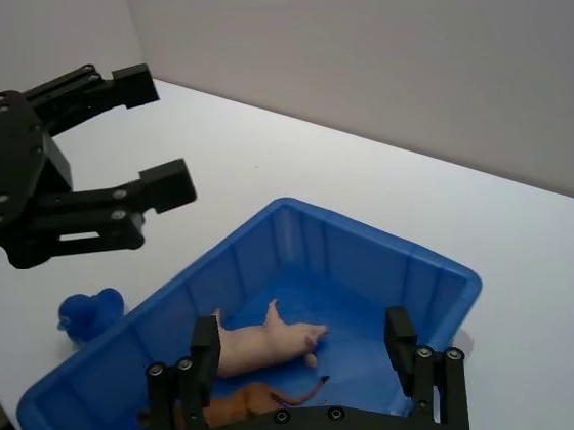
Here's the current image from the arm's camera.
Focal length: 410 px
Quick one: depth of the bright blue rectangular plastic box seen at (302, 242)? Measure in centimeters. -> Looks like 35.9 cm.
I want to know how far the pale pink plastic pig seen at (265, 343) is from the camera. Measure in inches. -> Maybe 11.3 in.
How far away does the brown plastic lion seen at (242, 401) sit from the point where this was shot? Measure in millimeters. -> Estimated at 258 mm.
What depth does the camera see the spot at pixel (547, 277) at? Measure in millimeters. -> Its depth is about 346 mm.
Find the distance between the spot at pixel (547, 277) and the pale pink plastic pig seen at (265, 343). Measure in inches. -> I get 9.9 in.
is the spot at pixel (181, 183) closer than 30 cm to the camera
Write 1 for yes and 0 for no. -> 1
